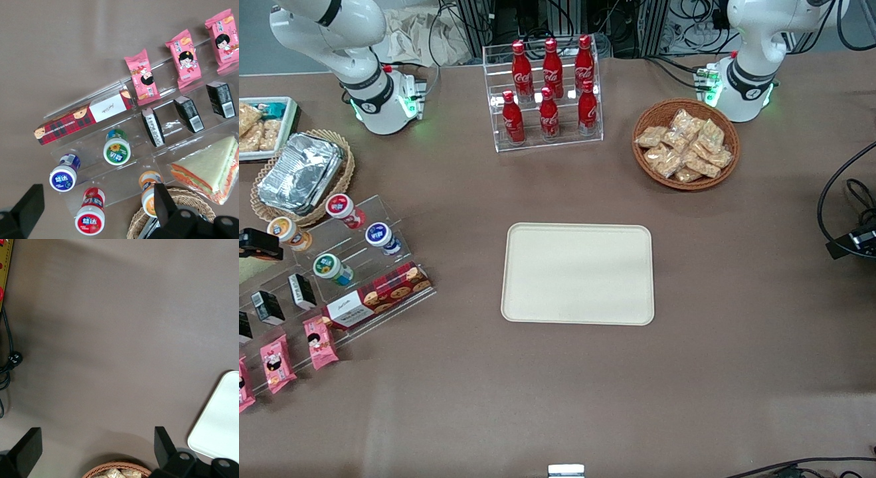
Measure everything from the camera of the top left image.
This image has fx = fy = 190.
Of the sandwich @ [210, 169] and point [13, 44], the more remote from the camera is point [13, 44].
The camera depth at point [114, 147] is 15 inches.
The z-distance from the camera to point [228, 91] is 15 inches.
The camera depth at point [97, 142] is 21 inches.
The camera depth at point [214, 174] is 13 inches.
Point [169, 208] appears at a camera distance of 4 inches.
